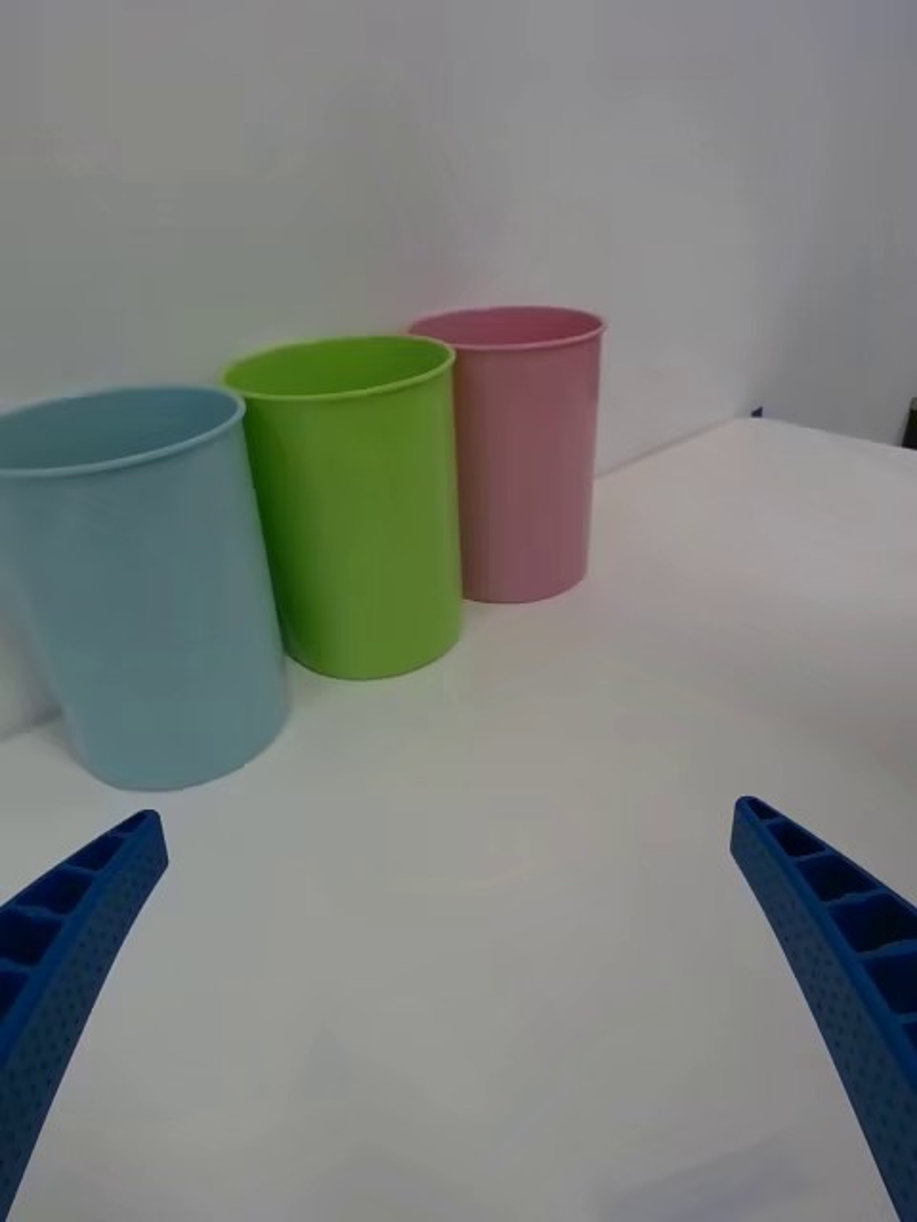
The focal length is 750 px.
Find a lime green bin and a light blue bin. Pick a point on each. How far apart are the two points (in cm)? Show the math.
Lime green bin: pixel (354, 472), depth ≈ 48.5 cm
Light blue bin: pixel (138, 562), depth ≈ 40.5 cm
Difference in the image plane ≈ 12.4 cm
Depth difference = 48.5 − 40.5 = 8.0 cm
Distance = √(difference in the image plane² + depth difference²) = √(12.4² + 8.0²) = 14.8 cm
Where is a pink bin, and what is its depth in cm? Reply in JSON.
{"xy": [526, 401], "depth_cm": 56.5}
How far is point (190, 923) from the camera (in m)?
0.40
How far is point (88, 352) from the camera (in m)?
0.49
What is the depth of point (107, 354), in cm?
50.2
